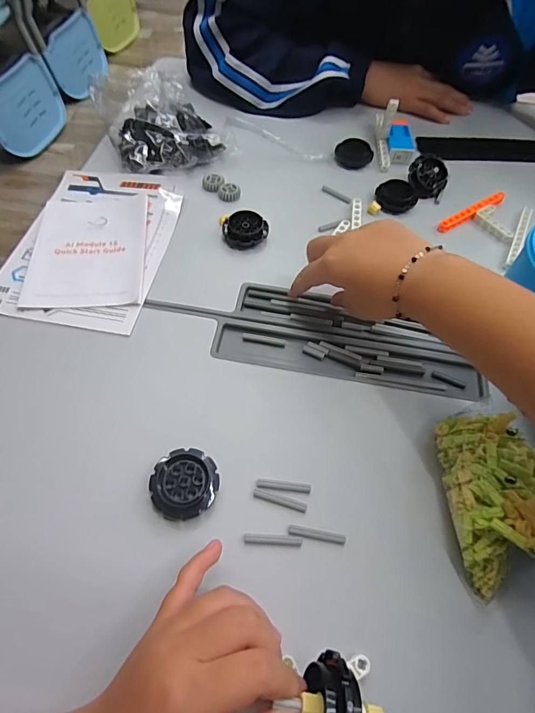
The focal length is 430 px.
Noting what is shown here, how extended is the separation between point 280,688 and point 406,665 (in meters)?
0.107

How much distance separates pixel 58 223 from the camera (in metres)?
0.446

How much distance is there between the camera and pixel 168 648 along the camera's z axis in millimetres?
219

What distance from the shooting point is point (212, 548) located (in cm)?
27.7

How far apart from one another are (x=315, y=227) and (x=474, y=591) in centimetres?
35.7

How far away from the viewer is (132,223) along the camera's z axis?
1.481 feet

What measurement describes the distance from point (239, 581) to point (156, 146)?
0.442 metres

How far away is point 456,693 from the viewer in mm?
270

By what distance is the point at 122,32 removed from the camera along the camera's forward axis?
1.725 meters

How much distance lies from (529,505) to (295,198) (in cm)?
37.8

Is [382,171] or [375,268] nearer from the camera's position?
[375,268]

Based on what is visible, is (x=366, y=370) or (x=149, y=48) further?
(x=149, y=48)

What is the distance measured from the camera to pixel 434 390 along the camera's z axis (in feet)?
1.241

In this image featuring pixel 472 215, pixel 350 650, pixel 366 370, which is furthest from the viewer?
pixel 472 215

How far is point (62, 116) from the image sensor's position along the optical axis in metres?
1.450

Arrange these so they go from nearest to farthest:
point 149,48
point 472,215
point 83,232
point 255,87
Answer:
1. point 83,232
2. point 472,215
3. point 255,87
4. point 149,48

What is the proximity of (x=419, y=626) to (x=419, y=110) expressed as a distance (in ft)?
2.025

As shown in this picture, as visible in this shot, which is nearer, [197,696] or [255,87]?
[197,696]

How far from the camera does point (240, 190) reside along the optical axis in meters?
0.490

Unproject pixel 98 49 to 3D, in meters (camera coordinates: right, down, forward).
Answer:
(-0.644, -1.169, 1.591)

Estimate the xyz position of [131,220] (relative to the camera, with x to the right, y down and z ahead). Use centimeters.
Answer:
(-14.6, -14.6, 45.4)

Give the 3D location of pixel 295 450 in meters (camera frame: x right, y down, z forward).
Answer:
(0.022, 0.073, 0.340)

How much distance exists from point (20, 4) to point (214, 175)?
1293 mm
